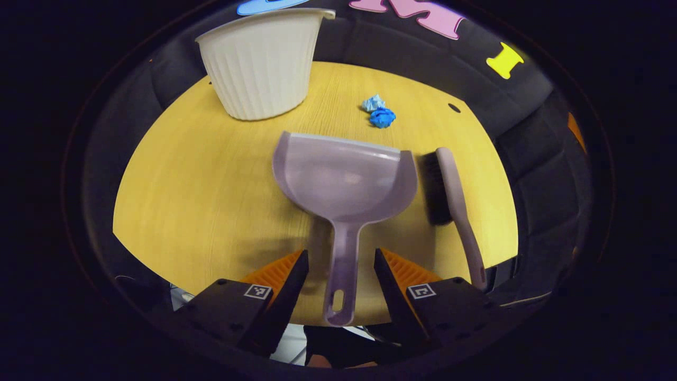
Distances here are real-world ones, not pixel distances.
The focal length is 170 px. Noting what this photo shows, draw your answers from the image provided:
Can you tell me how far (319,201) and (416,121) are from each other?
33.9 centimetres

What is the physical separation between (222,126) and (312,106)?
0.678 ft

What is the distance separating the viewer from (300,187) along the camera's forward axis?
9.39 inches

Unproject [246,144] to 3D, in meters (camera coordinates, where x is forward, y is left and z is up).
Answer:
(0.264, 0.166, 0.103)

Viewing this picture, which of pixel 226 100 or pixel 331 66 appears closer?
pixel 226 100

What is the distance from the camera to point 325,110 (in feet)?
1.091

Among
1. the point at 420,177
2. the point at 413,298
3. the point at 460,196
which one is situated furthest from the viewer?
the point at 420,177

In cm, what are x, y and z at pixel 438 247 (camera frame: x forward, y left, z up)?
(23.4, -16.8, -10.1)

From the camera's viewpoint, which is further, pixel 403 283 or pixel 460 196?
pixel 460 196

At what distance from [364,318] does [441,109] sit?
0.646 metres

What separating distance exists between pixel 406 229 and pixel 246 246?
0.773 feet

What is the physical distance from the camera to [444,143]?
1.127 feet

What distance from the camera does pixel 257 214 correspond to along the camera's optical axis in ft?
0.715

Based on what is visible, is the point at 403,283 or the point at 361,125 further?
the point at 361,125

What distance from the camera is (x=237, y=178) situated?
9.28 inches

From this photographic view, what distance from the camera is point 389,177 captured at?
0.855 feet

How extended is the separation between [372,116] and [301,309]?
1.330ft

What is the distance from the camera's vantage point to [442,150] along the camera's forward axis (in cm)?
23.9

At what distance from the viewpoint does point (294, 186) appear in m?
0.237

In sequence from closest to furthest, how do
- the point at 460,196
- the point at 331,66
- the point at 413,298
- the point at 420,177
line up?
the point at 413,298, the point at 460,196, the point at 420,177, the point at 331,66

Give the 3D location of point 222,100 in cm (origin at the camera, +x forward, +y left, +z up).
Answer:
(21.9, 22.1, 20.2)

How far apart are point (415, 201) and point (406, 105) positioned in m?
0.326

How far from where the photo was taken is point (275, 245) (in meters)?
0.204
